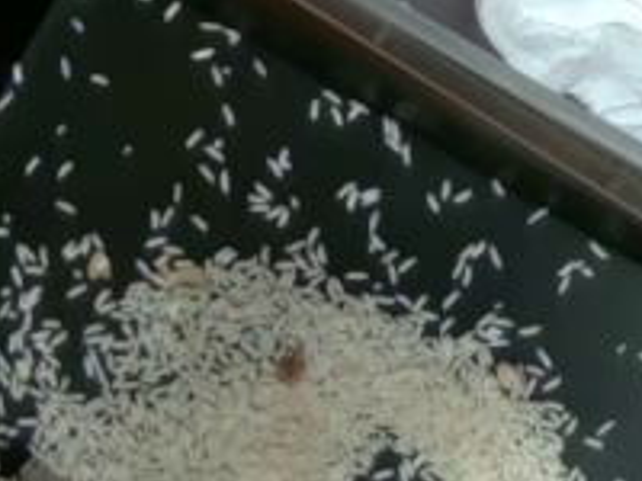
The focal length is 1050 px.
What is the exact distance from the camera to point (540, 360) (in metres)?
0.315

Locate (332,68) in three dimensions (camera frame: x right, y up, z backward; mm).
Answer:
(4, 53, -323)

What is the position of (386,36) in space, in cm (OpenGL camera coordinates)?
(2.1, 6.2, -31.4)

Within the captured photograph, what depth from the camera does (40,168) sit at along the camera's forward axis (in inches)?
13.42

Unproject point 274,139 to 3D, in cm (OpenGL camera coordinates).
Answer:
(-1.3, 3.2, -32.8)

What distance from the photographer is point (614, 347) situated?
311 millimetres

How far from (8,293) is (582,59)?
0.632 ft

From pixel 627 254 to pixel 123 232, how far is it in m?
0.156

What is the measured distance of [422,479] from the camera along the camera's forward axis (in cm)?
32.2

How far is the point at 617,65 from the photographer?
0.967ft

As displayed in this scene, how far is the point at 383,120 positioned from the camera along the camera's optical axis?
0.322 metres

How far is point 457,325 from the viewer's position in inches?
12.56

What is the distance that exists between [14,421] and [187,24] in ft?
0.447

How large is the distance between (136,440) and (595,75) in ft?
0.590

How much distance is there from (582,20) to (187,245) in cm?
13.9

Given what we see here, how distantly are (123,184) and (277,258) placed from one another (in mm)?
54

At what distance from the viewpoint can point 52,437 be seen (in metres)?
0.342

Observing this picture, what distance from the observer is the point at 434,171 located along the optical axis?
0.319 meters
